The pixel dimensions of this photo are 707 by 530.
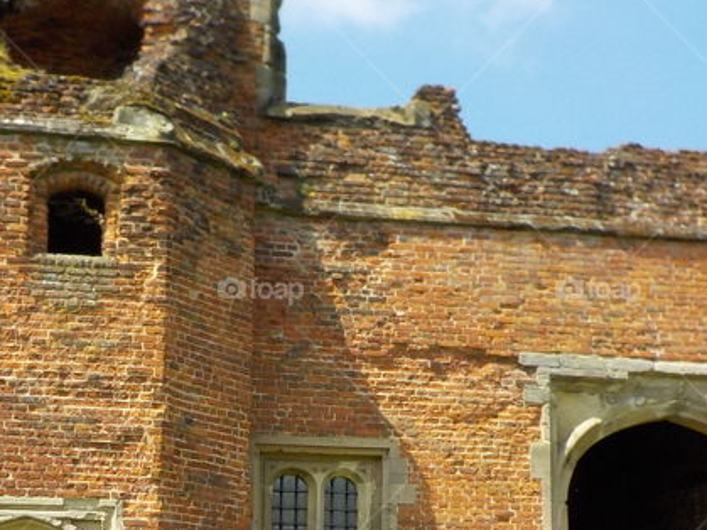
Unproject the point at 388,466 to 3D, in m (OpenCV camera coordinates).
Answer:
(0.37, 2.07, 15.11)

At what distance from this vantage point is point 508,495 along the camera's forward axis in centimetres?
1536

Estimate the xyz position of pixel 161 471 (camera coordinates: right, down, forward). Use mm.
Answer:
(-1744, 1874, 13185)

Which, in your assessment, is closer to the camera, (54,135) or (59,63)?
(54,135)

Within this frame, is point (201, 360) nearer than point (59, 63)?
Yes

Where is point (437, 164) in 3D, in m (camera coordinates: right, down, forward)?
(0.90, -1.08, 16.28)

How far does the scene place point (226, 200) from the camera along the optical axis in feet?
48.3

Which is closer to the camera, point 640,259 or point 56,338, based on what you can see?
point 56,338

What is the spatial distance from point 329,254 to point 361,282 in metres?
0.45

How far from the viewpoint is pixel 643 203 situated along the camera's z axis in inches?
661

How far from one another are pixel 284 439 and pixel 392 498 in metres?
1.27

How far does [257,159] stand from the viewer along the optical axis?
51.0 ft

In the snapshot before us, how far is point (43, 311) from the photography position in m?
13.4

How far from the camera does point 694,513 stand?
19.2 meters

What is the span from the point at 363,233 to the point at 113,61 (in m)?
3.92

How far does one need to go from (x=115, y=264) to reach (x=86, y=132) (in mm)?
1279

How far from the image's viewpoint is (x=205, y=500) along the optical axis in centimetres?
1362

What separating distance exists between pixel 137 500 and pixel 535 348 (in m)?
4.94

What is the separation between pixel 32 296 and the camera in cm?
1344

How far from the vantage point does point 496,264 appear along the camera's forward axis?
52.7 feet

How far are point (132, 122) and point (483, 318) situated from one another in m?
4.39
